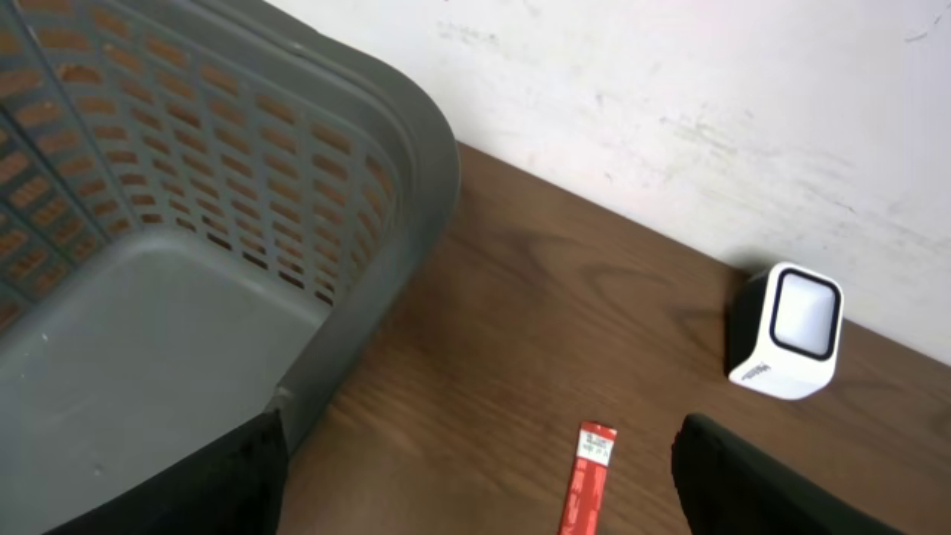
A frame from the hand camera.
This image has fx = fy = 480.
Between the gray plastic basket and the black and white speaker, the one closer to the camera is the gray plastic basket.
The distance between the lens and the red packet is 0.423 m.
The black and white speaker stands 0.087 m high.
